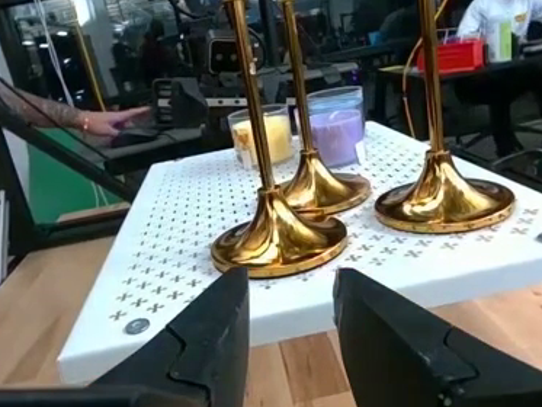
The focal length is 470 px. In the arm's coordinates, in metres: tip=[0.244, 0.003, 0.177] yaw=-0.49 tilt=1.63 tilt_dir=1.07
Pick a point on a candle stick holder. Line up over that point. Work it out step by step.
Candle stick holder: pixel (446, 204)
Going straight down, the gripper lands: below the picture
Offset right in the picture ≈ 0.076 m
Offset up in the picture ≈ 0.112 m
Picture right, in the arm's axes = (cos(yaw), sin(yaw)) = (cos(-0.49), sin(-0.49)) = (0.882, -0.471)
Picture up, in the arm's axes = (-sin(yaw), cos(yaw)) = (0.471, 0.882)
Move = offset right × picture right + offset up × picture up = 0.076 × (0.882, -0.471) + 0.112 × (0.471, 0.882) = (0.120, 0.063) m
Target = tip + move = (0.244, 0.003) + (0.120, 0.063) = (0.364, 0.066) m
Length of the move = √(0.120² + 0.063²) = 0.136 m
Already lined up (within 0.02 m)? 0.136 ≥ 0.02, so no
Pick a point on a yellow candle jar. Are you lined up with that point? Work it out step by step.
Yellow candle jar: pixel (279, 122)
Going straight down, the gripper lands: below the picture
Offset right in the picture ≈ 0.011 m
Offset up in the picture ≈ 0.288 m
Picture right, in the arm's axes = (cos(yaw), sin(yaw)) = (cos(-0.49), sin(-0.49)) = (0.882, -0.471)
Picture up, in the arm's axes = (-sin(yaw), cos(yaw)) = (0.471, 0.882)
Move = offset right × picture right + offset up × picture up = 0.011 × (0.882, -0.471) + 0.288 × (0.471, 0.882) = (0.145, 0.249) m
Target = tip + move = (0.244, 0.003) + (0.145, 0.249) = (0.389, 0.252) m
Length of the move = √(0.145² + 0.249²) = 0.288 m
Lined up (within 0.02 m)? 0.288 ≥ 0.02, so no
